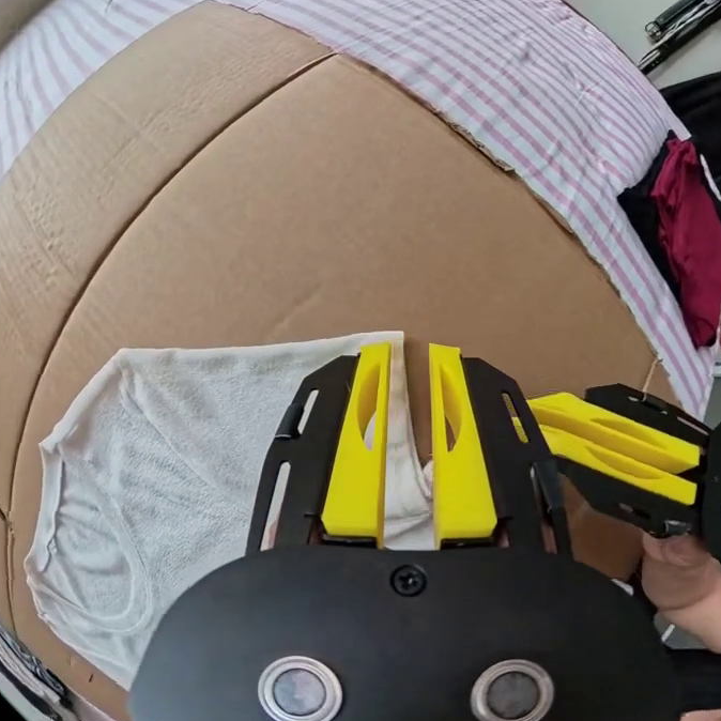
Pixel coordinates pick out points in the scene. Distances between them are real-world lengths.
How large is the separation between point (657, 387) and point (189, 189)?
636 millimetres

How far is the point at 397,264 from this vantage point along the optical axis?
0.264 m

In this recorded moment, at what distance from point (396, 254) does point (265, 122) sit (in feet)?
0.663

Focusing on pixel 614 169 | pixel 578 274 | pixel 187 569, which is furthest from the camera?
pixel 614 169

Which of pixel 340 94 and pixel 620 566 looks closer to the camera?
pixel 340 94

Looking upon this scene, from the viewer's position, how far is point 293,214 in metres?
0.254

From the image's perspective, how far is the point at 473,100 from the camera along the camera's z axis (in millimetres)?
281

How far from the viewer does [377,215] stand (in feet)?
0.860

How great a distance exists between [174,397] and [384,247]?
0.226 metres

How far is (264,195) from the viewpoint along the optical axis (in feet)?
0.823

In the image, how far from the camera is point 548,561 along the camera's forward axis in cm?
4.6

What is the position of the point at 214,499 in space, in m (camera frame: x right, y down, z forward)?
(-0.130, 0.120, 0.236)

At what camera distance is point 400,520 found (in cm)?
24.4

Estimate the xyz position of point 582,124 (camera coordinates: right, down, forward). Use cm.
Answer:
(37.1, -41.0, 32.7)

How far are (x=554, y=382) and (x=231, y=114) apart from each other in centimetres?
45.4

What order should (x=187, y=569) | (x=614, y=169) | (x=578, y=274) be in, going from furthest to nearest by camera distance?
(x=614, y=169), (x=578, y=274), (x=187, y=569)

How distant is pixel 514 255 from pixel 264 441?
29.9 centimetres

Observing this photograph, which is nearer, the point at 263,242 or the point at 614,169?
the point at 263,242

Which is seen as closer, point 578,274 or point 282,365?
point 282,365

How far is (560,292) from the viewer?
0.282 meters

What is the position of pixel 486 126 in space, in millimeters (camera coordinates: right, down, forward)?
(145, -285, 278)

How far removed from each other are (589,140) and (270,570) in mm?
640

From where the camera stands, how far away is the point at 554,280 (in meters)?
0.281
